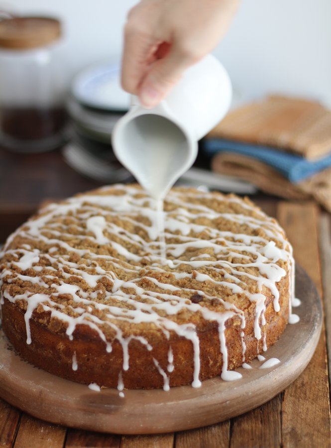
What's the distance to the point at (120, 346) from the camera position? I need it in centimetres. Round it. about 56 centimetres
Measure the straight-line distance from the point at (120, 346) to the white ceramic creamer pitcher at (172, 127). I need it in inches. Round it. about 6 inches
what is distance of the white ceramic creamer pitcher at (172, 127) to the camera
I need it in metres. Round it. about 0.64 metres
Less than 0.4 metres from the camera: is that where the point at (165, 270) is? nope
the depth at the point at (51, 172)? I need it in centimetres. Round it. about 90 centimetres
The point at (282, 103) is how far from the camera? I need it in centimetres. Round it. about 93 centimetres
